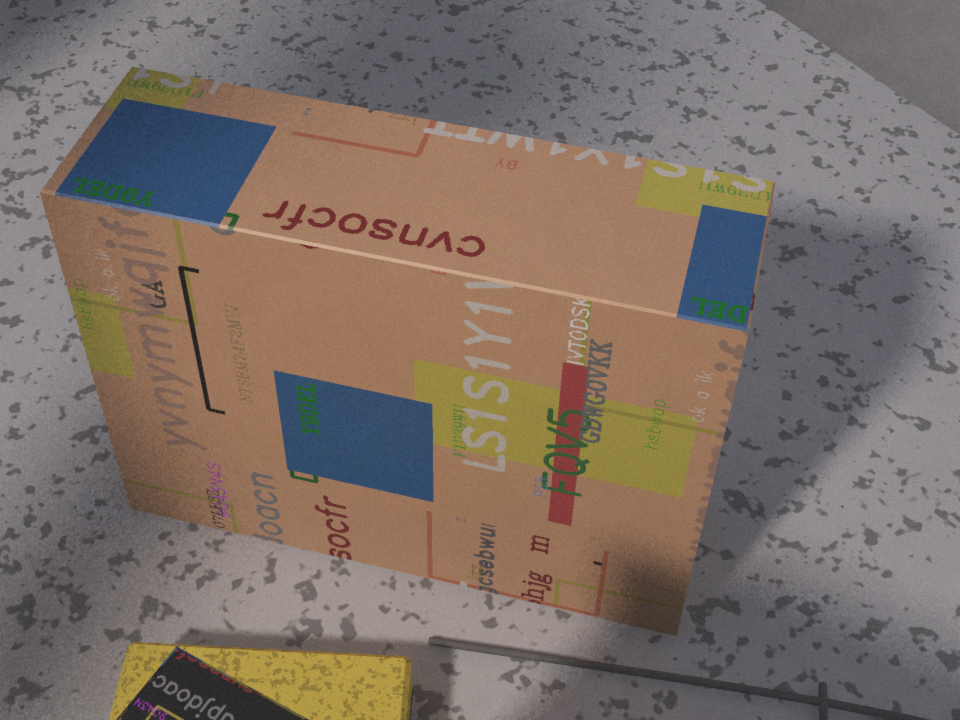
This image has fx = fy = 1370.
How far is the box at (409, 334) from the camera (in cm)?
43.3
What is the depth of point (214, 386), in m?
0.47
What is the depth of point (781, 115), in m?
0.72
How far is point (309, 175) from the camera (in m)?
0.43
